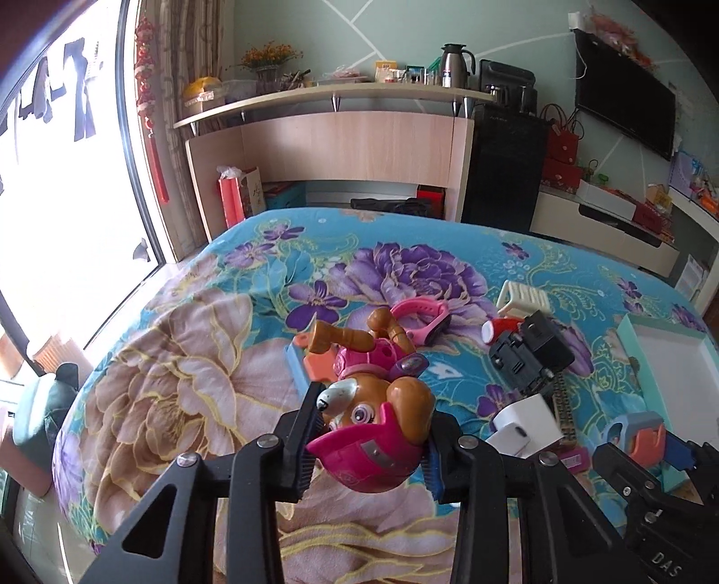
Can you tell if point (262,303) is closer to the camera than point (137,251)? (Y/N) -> Y
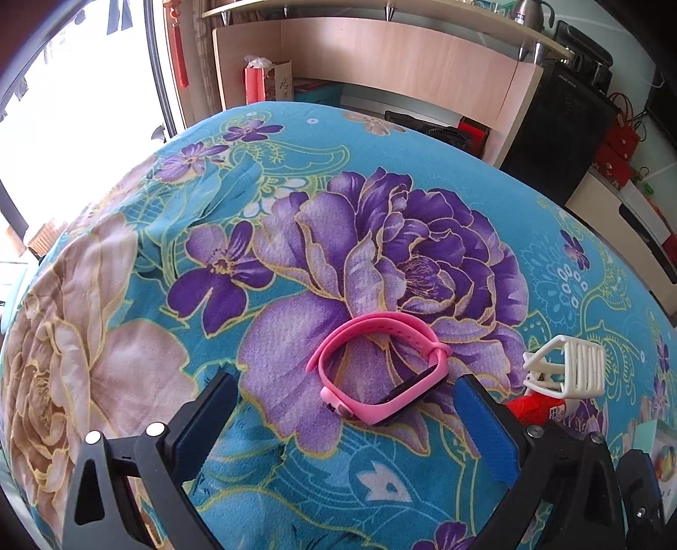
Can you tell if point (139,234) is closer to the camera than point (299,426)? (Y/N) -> N
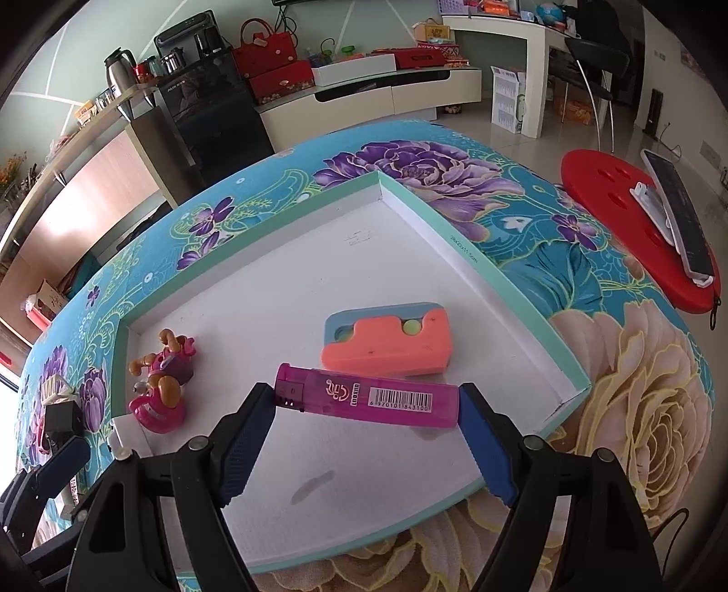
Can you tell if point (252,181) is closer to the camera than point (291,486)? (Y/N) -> N
